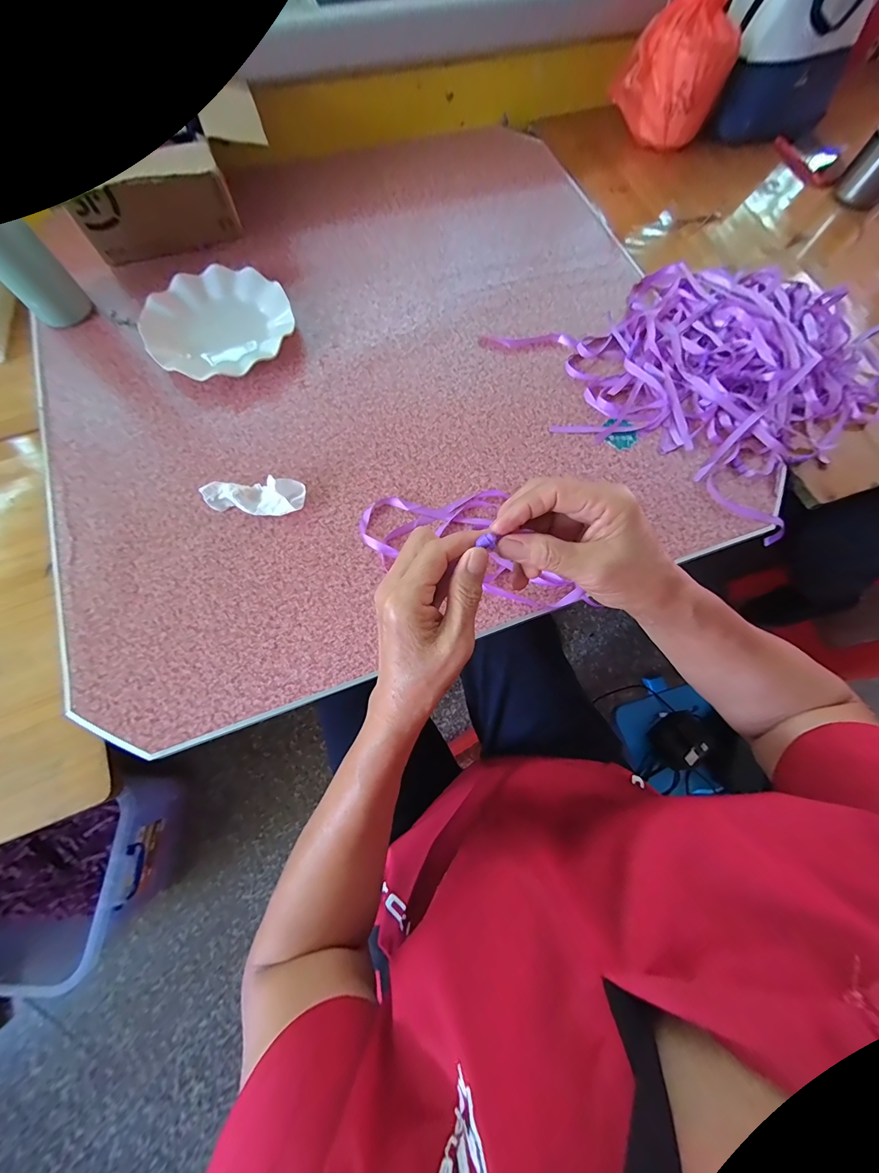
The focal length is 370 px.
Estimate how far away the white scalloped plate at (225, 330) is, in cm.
49.0
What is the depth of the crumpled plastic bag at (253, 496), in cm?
42.1
